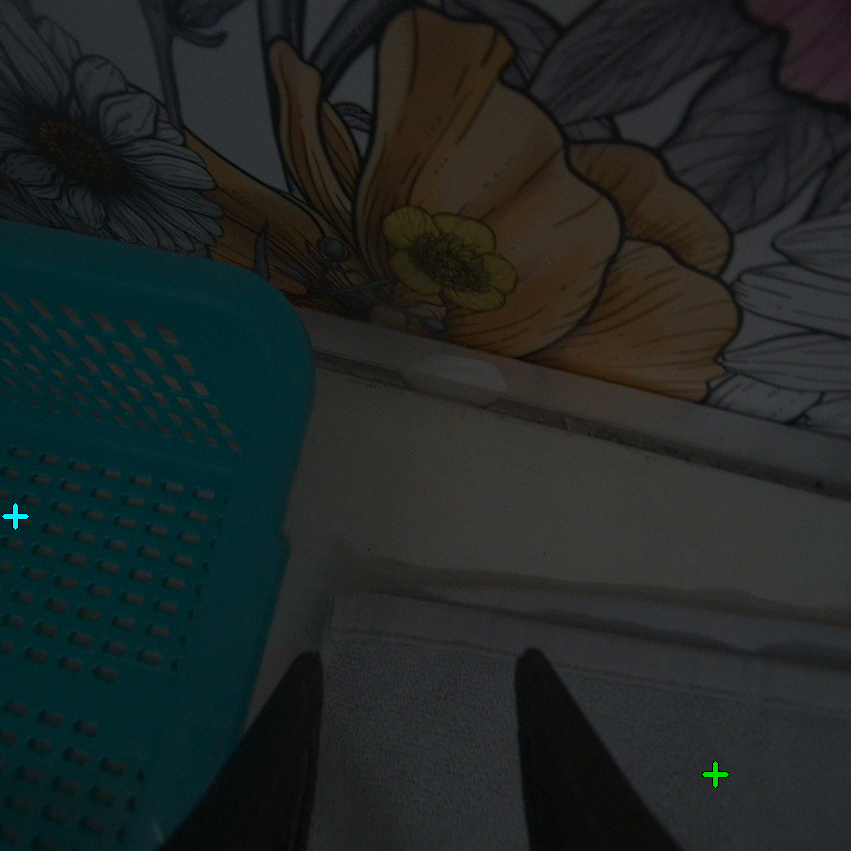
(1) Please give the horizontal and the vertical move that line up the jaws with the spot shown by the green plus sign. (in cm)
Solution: right by 11.4 cm; down by 10.9 cm
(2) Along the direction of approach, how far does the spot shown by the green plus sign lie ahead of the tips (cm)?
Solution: 4.2 cm
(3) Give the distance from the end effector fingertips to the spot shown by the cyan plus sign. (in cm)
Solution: 21.8 cm
